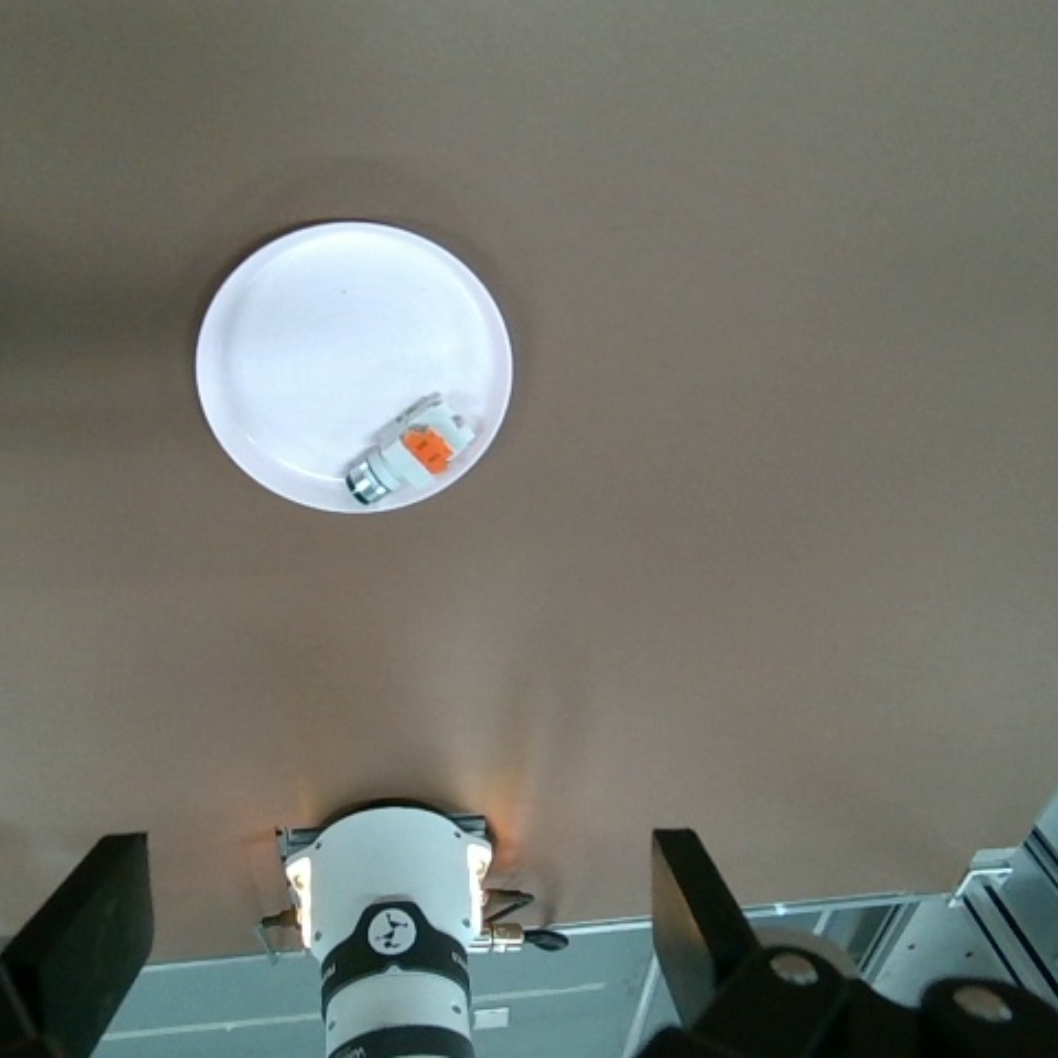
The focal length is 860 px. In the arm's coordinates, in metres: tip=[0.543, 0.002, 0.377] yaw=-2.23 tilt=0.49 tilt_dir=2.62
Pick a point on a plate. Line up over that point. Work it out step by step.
Plate: at (351, 320)
Where the gripper would land: (377, 256)
Offset right in the image ≈ -0.017 m
Offset up in the image ≈ -0.038 m
Image right, in the arm's axes = (cos(yaw), sin(yaw)) = (cos(-2.23), sin(-2.23)) = (-0.612, -0.790)
Image up, in the arm's axes = (-sin(yaw), cos(yaw)) = (0.790, -0.612)
Move = offset right × image right + offset up × image up = -0.017 × (-0.612, -0.790) + (-0.038) × (0.790, -0.612) = (-0.020, 0.037) m
Goal = tip + move = (0.543, 0.002) + (-0.020, 0.037) = (0.523, 0.039) m
Distance to move = √((-0.020)² + 0.037²) = 0.042 m
Already lined up (within 0.02 m)? 0.042 ≥ 0.02, so no
